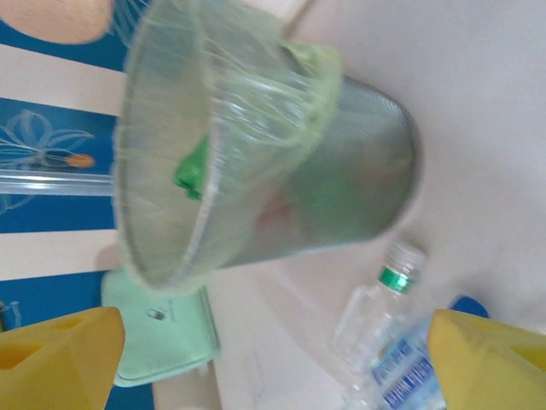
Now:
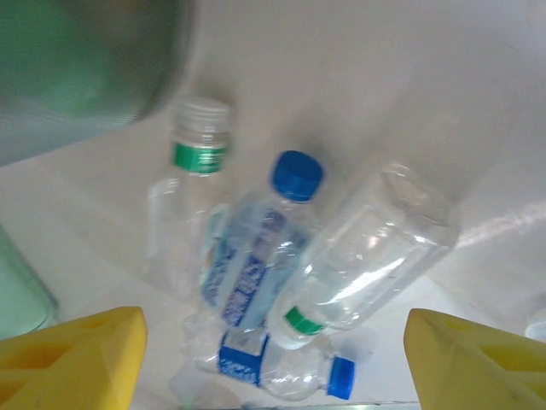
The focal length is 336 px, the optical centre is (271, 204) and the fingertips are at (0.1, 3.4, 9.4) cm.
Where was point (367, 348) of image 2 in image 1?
out of view
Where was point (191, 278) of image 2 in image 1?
[365, 359]
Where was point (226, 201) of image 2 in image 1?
[406, 314]
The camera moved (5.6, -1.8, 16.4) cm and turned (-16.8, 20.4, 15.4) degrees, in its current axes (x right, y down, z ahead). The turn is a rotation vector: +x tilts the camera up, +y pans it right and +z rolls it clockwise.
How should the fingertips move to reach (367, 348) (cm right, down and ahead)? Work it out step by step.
In image 1: out of view, so can't triangulate
Estimated depth ≈ 27.8 cm
Right of the camera = (x - centre x) * depth / focal length = (367 - 271) * 27.8 / 336 = 7.9 cm
Down from the camera = (y - centre y) * depth / focal length = (348 - 204) * 27.8 / 336 = 11.9 cm
Offset = (right, down, depth) - fingertips = (7.9, 11.9, 27.8) - (0.1, 3.4, 9.4) = (7.8, 8.5, 18.4) cm
Between the fingers? no
